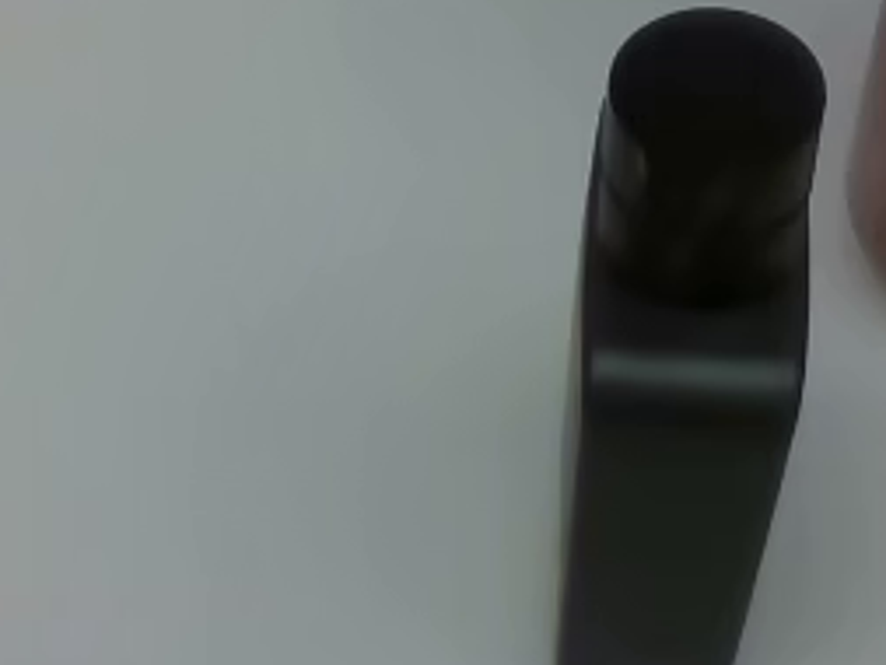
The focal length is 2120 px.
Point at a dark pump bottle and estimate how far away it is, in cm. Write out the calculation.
Location: (698, 232)
Edge pixels: (574, 341), (804, 360)
Size in pixels = sqrt((804 - 574)^2 + (360 - 341)^2) = 231 px
True size: about 3.4 cm
Distance from the camera = focal length * true size / size in pixels = 2120 * 3.4 / 231 = 31.2 cm
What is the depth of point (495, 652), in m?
0.39
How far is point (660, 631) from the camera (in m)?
0.37
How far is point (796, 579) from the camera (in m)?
0.40
